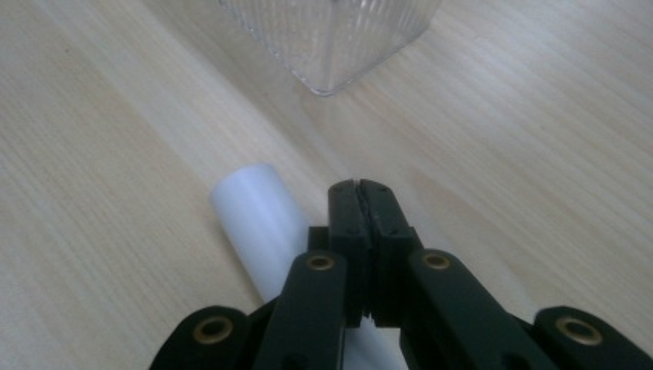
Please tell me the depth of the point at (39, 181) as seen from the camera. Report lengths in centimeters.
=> 12.4
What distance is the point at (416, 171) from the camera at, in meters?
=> 0.141
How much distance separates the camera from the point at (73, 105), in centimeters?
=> 13.7
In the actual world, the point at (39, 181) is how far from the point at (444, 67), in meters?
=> 0.180
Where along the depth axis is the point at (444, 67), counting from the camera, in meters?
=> 0.165
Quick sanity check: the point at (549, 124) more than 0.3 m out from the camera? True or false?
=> false
